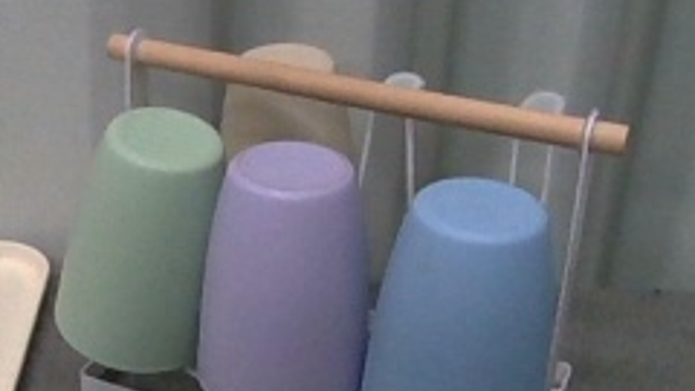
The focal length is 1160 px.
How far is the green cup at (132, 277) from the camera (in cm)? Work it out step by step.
Physical size ~ 12.3 cm
Opposite edges: (119, 370), (158, 107)
Size in the image = sqrt((158 - 119)**2 + (370 - 107)**2) = 266 px
Distance = focal length * physical size / size in the image = 1160 * 12.3 / 266 = 53.6 cm
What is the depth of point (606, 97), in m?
0.674
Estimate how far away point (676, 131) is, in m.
0.701
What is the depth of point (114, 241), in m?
0.514
